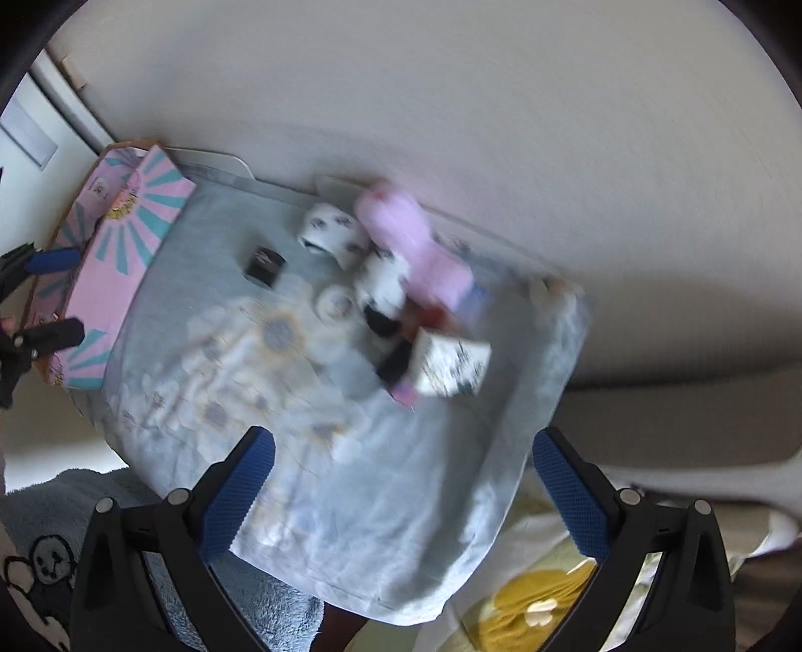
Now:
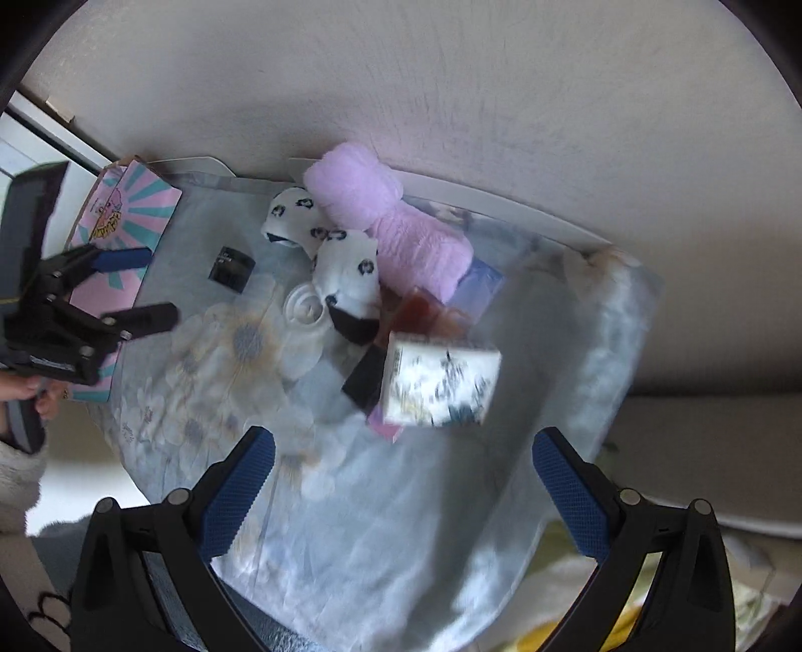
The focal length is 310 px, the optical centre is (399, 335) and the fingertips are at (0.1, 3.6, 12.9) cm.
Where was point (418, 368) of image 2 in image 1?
[441, 353]
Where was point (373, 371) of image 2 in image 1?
[401, 357]
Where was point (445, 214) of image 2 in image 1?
[450, 244]
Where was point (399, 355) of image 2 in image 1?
[430, 344]
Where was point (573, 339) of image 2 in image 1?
[536, 339]
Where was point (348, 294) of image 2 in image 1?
[388, 300]
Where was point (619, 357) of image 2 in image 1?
[567, 351]
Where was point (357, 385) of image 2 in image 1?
[385, 368]
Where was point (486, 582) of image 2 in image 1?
[484, 515]
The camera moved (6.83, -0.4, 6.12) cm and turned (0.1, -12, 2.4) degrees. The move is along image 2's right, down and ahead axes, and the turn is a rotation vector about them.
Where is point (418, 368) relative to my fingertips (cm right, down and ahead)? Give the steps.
Match in image 1: (441, 353)
Lens distortion: small
Without the rotation = (441, 353) rotated by (-0.1, 12, -2.4) degrees = (511, 351)
Disparity in x = 511 - 418 = 93 px
Pixels from centre = 511 - 399 = 112 px
Depth = (focal length * move right - pixels from centre * move ahead) / disparity = (310 * 6.83 - 112 * 6.12) / 93 = (2117.3 - 685.44) / 93 = 1431.86 / 93 = 15.4 cm
Right of the camera = (x - centre x) * depth / focal length = (418 - 399) * 15.4 / 310 = 0.9 cm
Down from the camera = (y - centre y) * depth / focal length = (368 - 335) * 15.4 / 310 = 1.6 cm
From the fingertips = (right, down, depth) - fingertips = (0.9, 1.6, 15.4) - (0.1, 3.6, 12.9) = (0.8, -2.0, 2.5) cm
Between the fingers? no
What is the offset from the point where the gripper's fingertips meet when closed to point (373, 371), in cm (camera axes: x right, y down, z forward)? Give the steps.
Match in image 1: (401, 357)
Lens distortion: small
Without the rotation = (401, 357) rotated by (-0.1, 12, -2.4) degrees = (468, 357)
Disparity in x = 468 - 373 = 95 px
Pixels from centre = 468 - 399 = 69 px
Depth = (focal length * move right - pixels from centre * move ahead) / disparity = (310 * 6.83 - 69 * 6.12) / 95 = (2117.3 - 422.28) / 95 = 1695.02 / 95 = 17.8 cm
Right of the camera = (x - centre x) * depth / focal length = (373 - 399) * 17.8 / 310 = -1.5 cm
Down from the camera = (y - centre y) * depth / focal length = (371 - 335) * 17.8 / 310 = 2.1 cm
From the fingertips = (right, down, depth) - fingertips = (-1.5, 2.1, 17.8) - (0.1, 3.6, 12.9) = (-1.6, -1.5, 4.9) cm
Between the fingers? no
